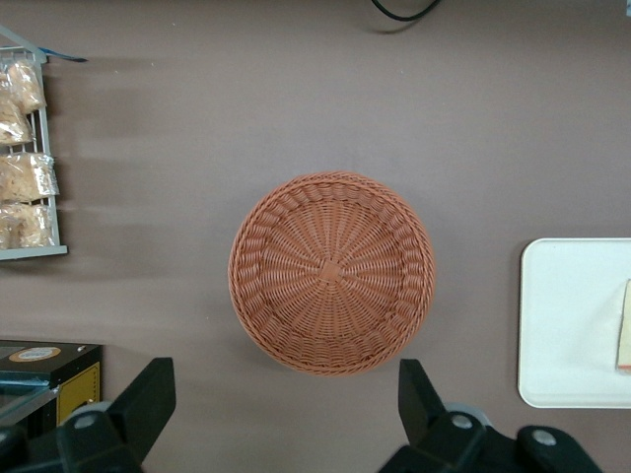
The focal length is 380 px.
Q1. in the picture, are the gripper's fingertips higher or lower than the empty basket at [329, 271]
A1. Lower.

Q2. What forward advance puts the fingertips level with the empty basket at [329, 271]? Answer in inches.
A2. 16.6 in.

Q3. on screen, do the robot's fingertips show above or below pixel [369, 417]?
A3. Above.

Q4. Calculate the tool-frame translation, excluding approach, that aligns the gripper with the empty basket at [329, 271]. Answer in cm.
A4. 3.2 cm to the right, then 6.4 cm down.

